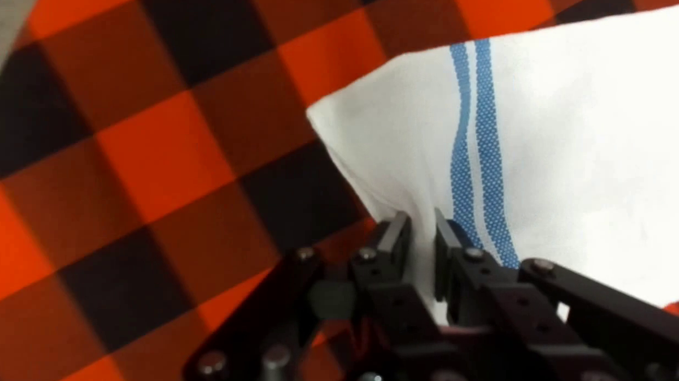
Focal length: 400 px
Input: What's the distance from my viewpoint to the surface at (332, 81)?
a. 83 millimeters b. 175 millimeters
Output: b.
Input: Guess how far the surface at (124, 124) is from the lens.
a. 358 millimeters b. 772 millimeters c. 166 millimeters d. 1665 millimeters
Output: c.
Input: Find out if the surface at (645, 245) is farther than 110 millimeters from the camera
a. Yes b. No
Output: a.
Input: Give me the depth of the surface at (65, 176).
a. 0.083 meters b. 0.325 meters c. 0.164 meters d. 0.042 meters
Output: c.
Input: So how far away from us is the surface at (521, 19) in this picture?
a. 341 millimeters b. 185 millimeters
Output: b.
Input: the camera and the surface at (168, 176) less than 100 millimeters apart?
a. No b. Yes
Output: a.
